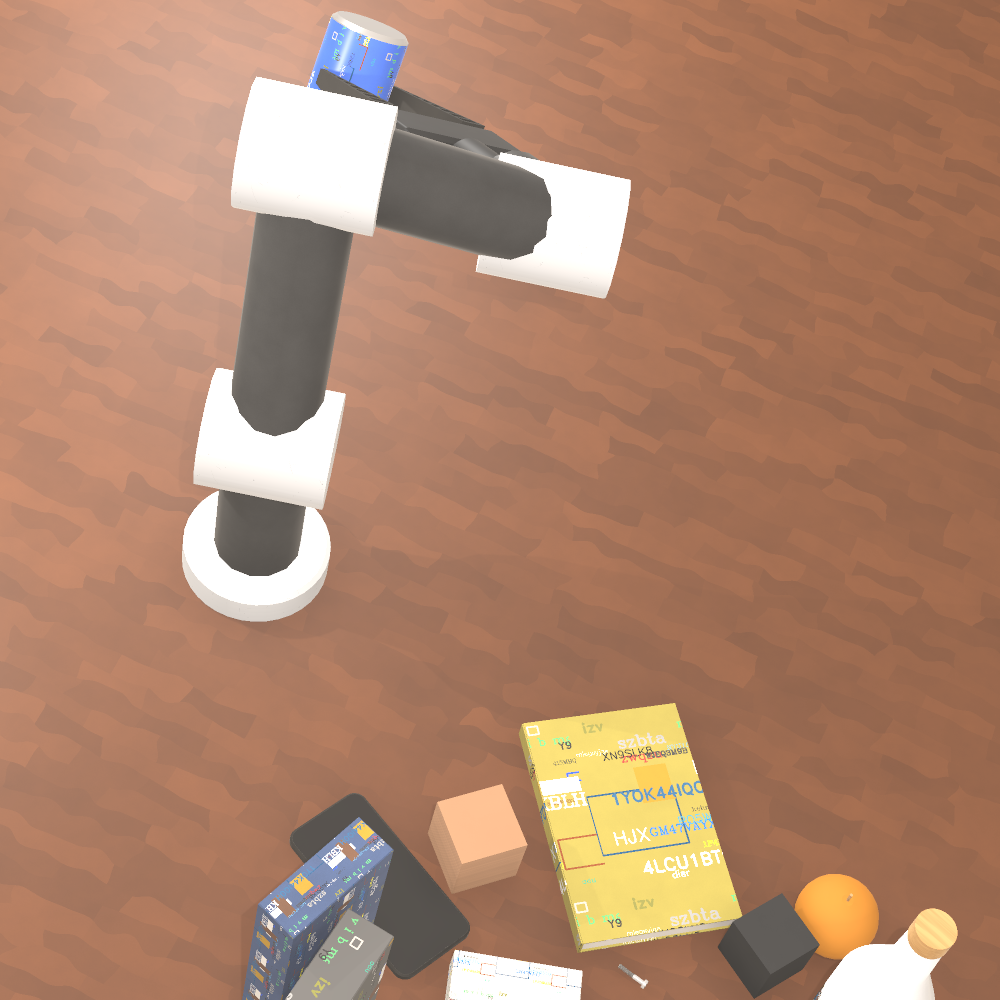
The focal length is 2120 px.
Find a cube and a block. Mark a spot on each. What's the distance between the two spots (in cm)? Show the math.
Cube: pixel (477, 838), depth ≈ 170.6 cm
Block: pixel (768, 945), depth ≈ 170.0 cm
Gap in the image plane ≈ 24.8 cm
Depth gap = 170.6 − 170.0 = 0.6 cm
Straight-line distance = √(gap in the image plane² + depth gap²) = √(24.8² + 0.6²) = 24.8 cm
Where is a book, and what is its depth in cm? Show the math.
Location: (628, 827)
Opposite edges: (600, 713), (660, 938)
Span in pixels = √((660 − 600)² + (938 − 713)²) = 233 px
Actual span ≈ 20.5 cm
Distance = focal length × actual span ÷ span in pixels = 2120 × 20.5 ÷ 233 = 186.5 cm
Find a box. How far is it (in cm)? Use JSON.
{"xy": [314, 909], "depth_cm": 150.4}
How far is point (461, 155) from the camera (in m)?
1.63
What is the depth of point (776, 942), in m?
1.70
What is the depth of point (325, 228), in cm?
158.0
